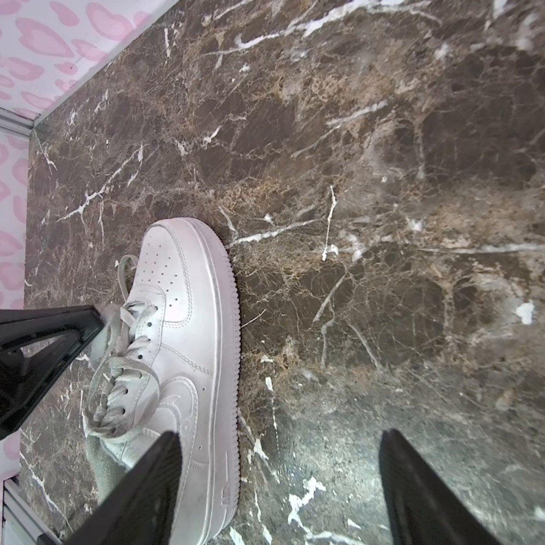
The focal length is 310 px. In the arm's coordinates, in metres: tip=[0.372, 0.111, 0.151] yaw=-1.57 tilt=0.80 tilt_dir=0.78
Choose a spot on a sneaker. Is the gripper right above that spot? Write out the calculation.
Sneaker: at (166, 347)
Spot straight below the gripper: (396, 364)
Error right in the image ≈ -0.168 m
Error up in the image ≈ 0.004 m
Image right, in the arm's axes = (cos(yaw), sin(yaw)) = (cos(-1.57), sin(-1.57)) = (0.001, -1.000)
Image up, in the arm's axes = (-sin(yaw), cos(yaw)) = (1.000, 0.001)
Move = error right · image right + error up · image up = -0.168 · (0.001, -1.000) + 0.004 · (1.000, 0.001) = (0.004, 0.168) m
Goal = tip + move = (0.372, 0.111) + (0.004, 0.168) = (0.376, 0.279) m
Length of the move = √(0.004² + 0.168²) = 0.168 m
Lined up (within 0.02 m)? 0.168 ≥ 0.02, so no
